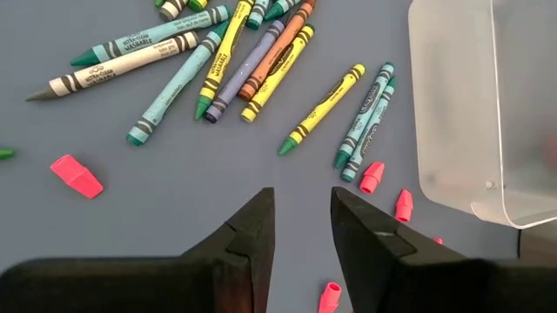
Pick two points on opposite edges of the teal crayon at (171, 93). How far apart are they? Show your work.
True size ≈ 9.1 cm
Edges: (132, 143), (228, 23)
Apparent size = √((228 − 132)² + (143 − 23)²) = 154 px
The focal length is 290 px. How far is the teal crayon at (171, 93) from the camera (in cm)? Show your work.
Depth = focal length × true size / apparent size = 290 × 9.1 / 154 = 17.1 cm
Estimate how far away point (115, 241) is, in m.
0.155
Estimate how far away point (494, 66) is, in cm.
16.5
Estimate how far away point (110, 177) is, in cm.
15.5
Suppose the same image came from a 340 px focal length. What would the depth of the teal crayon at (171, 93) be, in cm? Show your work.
Depth = focal length × true size / apparent size = 340 × 9.1 / 154 = 20.1 cm
